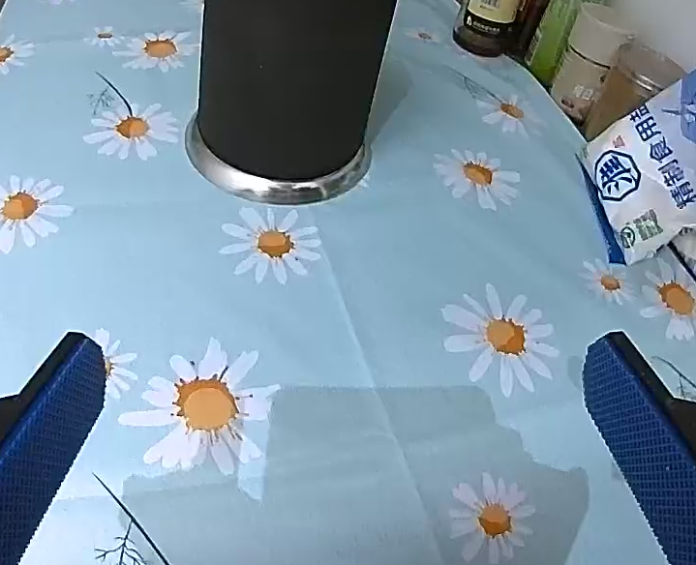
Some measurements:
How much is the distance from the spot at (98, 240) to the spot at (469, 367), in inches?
8.0
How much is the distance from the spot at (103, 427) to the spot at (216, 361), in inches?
2.4
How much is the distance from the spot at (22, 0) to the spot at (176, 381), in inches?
16.7
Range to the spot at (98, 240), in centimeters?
30.1
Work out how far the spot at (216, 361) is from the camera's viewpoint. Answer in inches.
10.7
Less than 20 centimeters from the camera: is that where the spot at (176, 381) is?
no
